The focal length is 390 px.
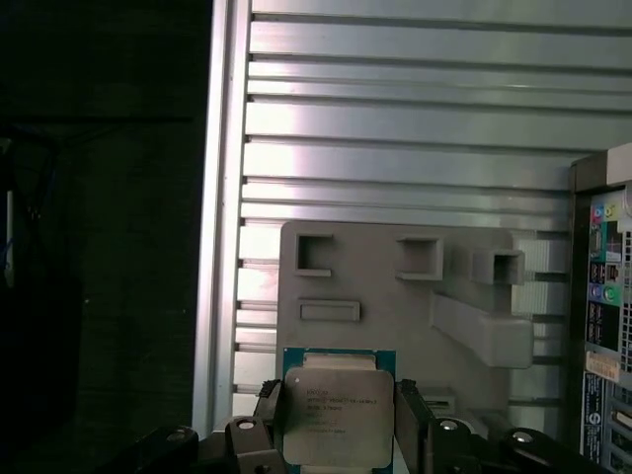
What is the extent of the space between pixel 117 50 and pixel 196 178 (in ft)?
1.585

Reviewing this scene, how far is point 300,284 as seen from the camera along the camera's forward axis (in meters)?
0.366

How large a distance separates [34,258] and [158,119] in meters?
0.581

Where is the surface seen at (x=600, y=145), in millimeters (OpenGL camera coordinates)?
(272, 92, -368)

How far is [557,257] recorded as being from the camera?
1.212 ft

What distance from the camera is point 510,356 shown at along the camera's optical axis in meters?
0.224

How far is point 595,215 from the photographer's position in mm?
343

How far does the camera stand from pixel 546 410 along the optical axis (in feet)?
1.207

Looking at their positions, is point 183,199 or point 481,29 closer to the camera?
point 481,29

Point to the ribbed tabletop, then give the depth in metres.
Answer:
(395, 129), 0.373 metres

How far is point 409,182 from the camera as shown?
372 mm

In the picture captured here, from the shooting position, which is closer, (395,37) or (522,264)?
(522,264)

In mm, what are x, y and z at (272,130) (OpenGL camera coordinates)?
(-41, 107, -375)

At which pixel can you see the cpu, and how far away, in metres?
(338,420), 0.152 metres

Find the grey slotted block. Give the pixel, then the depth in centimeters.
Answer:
(395,286), 36.4 centimeters

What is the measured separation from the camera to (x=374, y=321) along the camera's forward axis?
0.364 meters

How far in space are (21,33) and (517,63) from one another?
1.512 m

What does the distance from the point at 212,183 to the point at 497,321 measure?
27.1cm

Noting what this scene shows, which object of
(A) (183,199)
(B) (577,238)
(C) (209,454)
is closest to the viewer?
(C) (209,454)

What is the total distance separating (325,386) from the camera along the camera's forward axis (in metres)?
0.152
